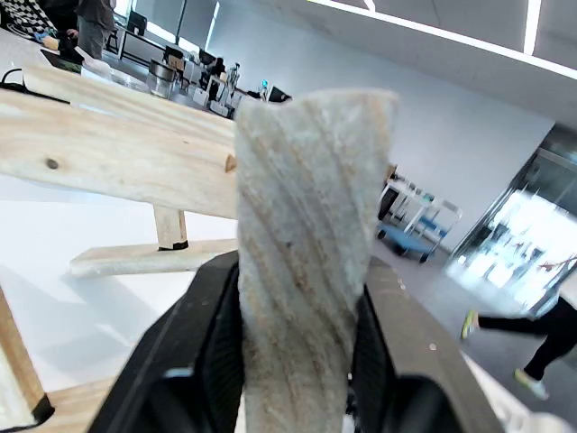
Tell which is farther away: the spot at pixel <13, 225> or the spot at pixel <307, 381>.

The spot at pixel <13, 225>.

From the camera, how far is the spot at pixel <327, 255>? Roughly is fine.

Approx. 6 centimeters.

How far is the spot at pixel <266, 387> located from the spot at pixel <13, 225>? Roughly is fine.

Approx. 39 centimeters.

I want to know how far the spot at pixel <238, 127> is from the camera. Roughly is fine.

Approx. 6 centimeters.

